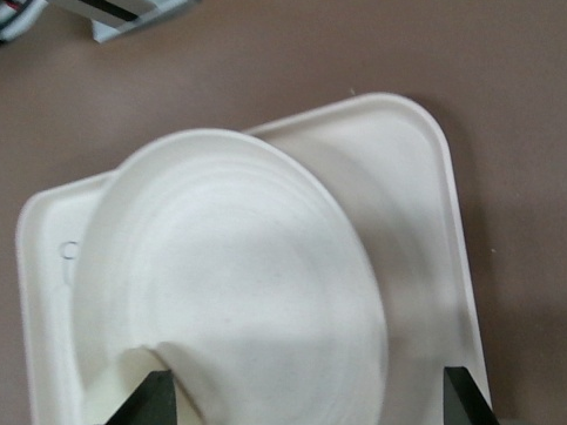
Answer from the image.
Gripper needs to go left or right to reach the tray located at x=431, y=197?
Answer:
right
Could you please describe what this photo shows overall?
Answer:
A round white plate rests on a white tray with rounded corners, and a pale cream object sits at the lower left, partly hidden by a black gripper finger. Another black finger is visible at the lower right, and part of a grey and black item shows at the top left.
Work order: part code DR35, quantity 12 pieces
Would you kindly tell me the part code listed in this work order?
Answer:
DR35
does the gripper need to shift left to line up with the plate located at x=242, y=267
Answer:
yes
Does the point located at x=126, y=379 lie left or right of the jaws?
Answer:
left
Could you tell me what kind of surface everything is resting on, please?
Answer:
It is a plain brown surface.
